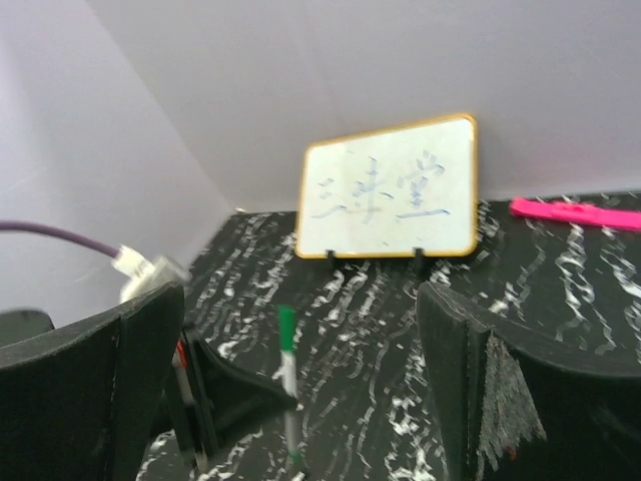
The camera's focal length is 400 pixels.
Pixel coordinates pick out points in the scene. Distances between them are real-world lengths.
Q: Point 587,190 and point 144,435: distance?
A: 63.6 centimeters
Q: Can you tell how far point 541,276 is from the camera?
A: 48.7 centimeters
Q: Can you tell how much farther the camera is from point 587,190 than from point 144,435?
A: 44.6 centimeters
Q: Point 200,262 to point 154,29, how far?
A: 45.8 centimeters
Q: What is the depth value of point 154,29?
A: 71.0 centimeters
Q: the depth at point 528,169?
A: 59.0 centimeters
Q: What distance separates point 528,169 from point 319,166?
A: 33.3 centimeters
